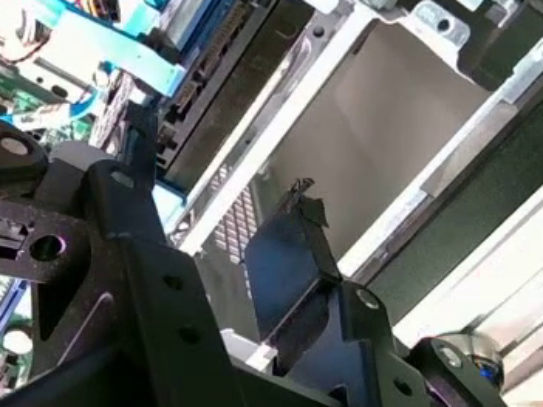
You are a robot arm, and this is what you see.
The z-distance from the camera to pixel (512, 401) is 16.1 inches.
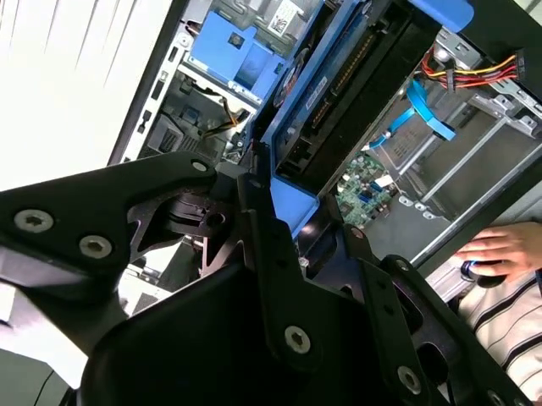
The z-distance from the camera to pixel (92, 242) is 2.6 inches.
